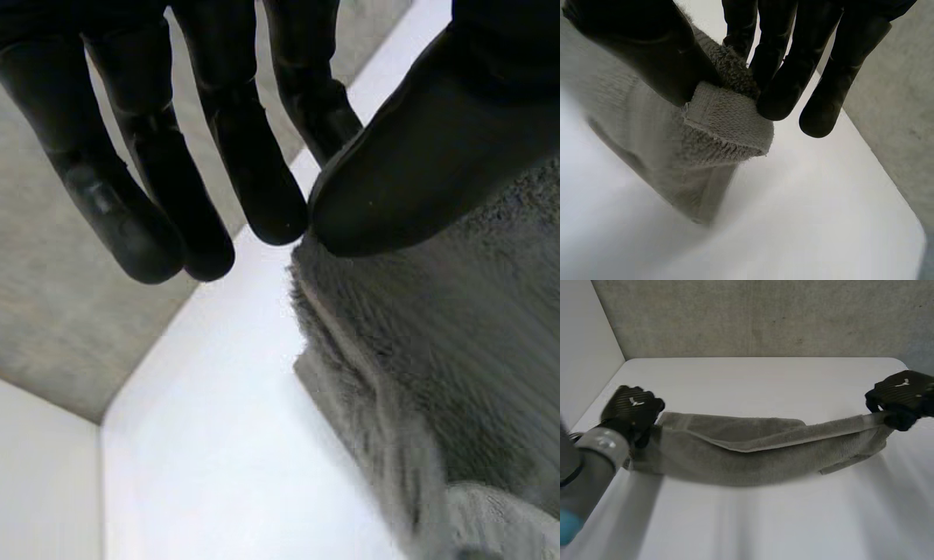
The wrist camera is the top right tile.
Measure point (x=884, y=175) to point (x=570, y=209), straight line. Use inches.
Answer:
About 25.3 in, straight-line.
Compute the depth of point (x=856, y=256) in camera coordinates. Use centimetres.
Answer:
It's about 39.7 cm away.
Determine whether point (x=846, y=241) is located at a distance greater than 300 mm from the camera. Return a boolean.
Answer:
True
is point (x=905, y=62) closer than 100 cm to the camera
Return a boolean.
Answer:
True
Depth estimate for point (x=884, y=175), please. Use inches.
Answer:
It's 23.1 in away.
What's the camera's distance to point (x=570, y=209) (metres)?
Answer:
Point (x=570, y=209) sits about 0.220 m away.
